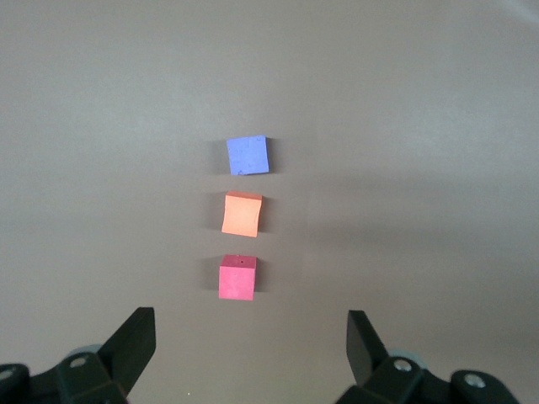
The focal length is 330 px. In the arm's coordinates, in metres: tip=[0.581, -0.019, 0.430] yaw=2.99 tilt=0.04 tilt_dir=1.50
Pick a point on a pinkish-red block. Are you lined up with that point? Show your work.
Pinkish-red block: pixel (237, 279)
Spot straight below the gripper: (265, 208)
Gap right in the image ≈ -0.048 m
Gap up in the image ≈ -0.114 m
Image right, in the arm's axes = (cos(yaw), sin(yaw)) = (cos(2.99), sin(2.99)) = (-0.989, 0.151)
Image up, in the arm's axes = (-sin(yaw), cos(yaw)) = (-0.151, -0.989)
Move = gap right × image right + gap up × image up = -0.048 × (-0.989, 0.151) + (-0.114) × (-0.151, -0.989) = (0.065, 0.105) m
Target = tip + move = (0.581, -0.019) + (0.065, 0.105) = (0.646, 0.086) m
Distance to move = √(0.065² + 0.105²) = 0.123 m
Lined up (within 0.02 m)? 0.123 ≥ 0.02, so no
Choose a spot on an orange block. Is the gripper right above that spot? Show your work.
Orange block: pixel (242, 215)
Spot straight below the gripper: (265, 208)
Gap right in the image ≈ -0.038 m
Gap up in the image ≈ -0.002 m
Image right, in the arm's axes = (cos(yaw), sin(yaw)) = (cos(2.99), sin(2.99)) = (-0.989, 0.151)
Image up, in the arm's axes = (-sin(yaw), cos(yaw)) = (-0.151, -0.989)
Move = gap right × image right + gap up × image up = -0.038 × (-0.989, 0.151) + (-0.002) × (-0.151, -0.989) = (0.038, -0.004) m
Target = tip + move = (0.581, -0.019) + (0.038, -0.004) = (0.619, -0.023) m
Distance to move = √(0.038² + (-0.004)²) = 0.038 m
Lined up (within 0.02 m)? 0.038 ≥ 0.02, so no
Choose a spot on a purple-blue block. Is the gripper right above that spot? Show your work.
Purple-blue block: pixel (248, 155)
Spot straight below the gripper: (265, 208)
Gap right in the image ≈ -0.025 m
Gap up in the image ≈ 0.095 m
Image right, in the arm's axes = (cos(yaw), sin(yaw)) = (cos(2.99), sin(2.99)) = (-0.989, 0.151)
Image up, in the arm's axes = (-sin(yaw), cos(yaw)) = (-0.151, -0.989)
Move = gap right × image right + gap up × image up = -0.025 × (-0.989, 0.151) + 0.095 × (-0.151, -0.989) = (0.010, -0.098) m
Target = tip + move = (0.581, -0.019) + (0.010, -0.098) = (0.591, -0.117) m
Distance to move = √(0.010² + (-0.098)²) = 0.099 m
Lined up (within 0.02 m)? 0.099 ≥ 0.02, so no
